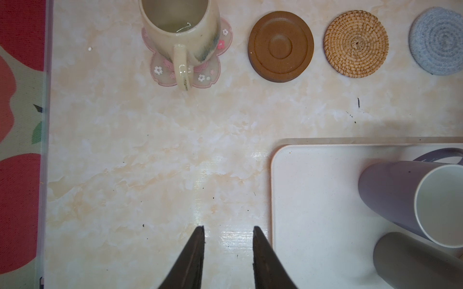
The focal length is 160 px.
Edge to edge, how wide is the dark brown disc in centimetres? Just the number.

10.8

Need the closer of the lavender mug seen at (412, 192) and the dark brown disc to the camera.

lavender mug

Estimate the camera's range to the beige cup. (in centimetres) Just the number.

18.7

